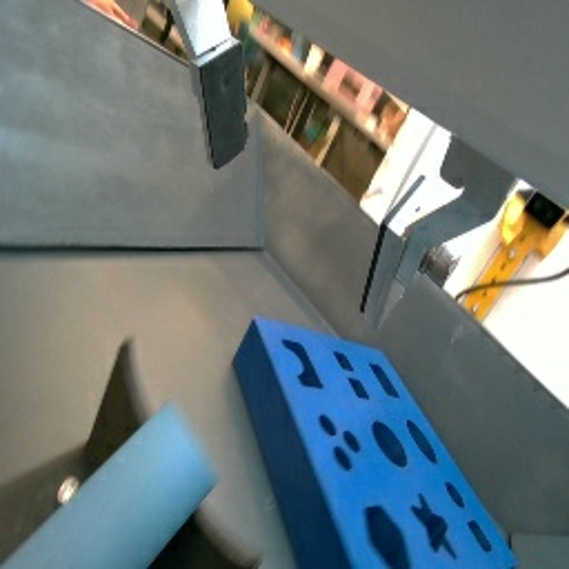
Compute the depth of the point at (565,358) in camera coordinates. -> I'd estimate 0.503 metres.
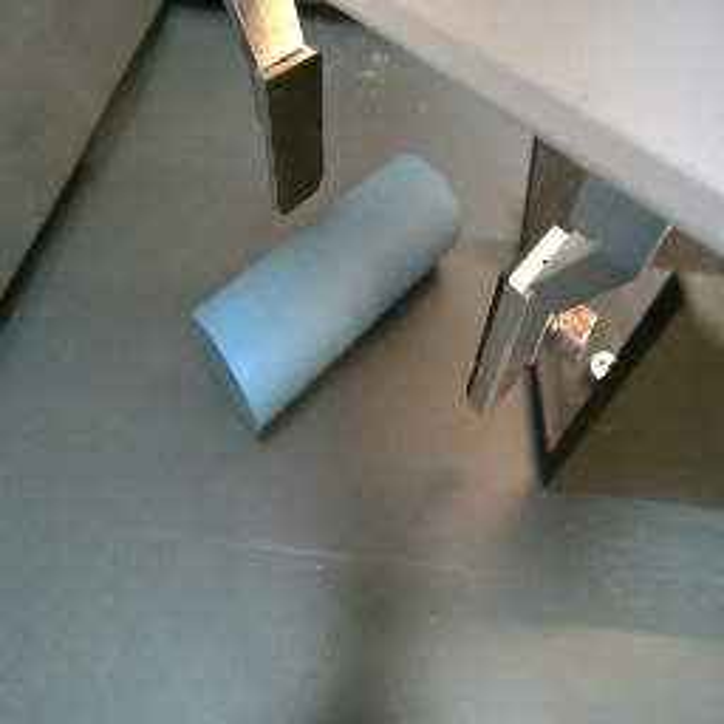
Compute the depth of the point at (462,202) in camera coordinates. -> I'd estimate 0.212 metres.
